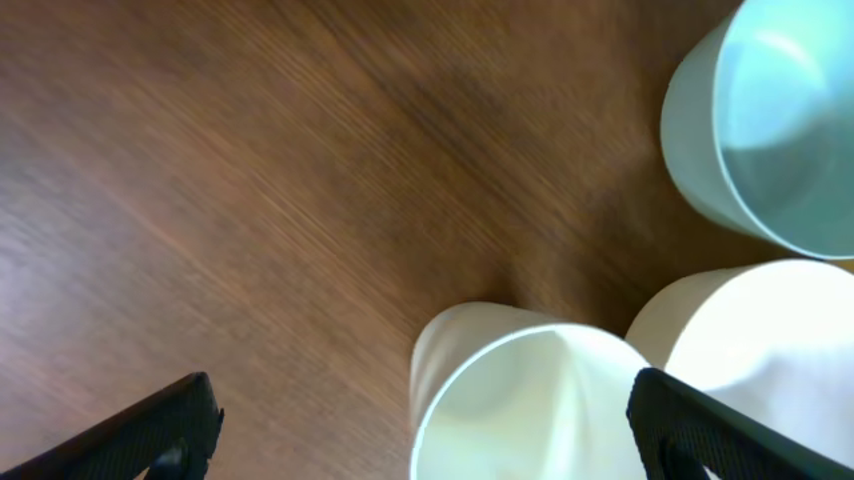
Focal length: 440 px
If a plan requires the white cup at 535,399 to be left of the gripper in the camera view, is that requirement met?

No.

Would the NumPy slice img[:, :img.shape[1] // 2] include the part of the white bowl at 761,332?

No.

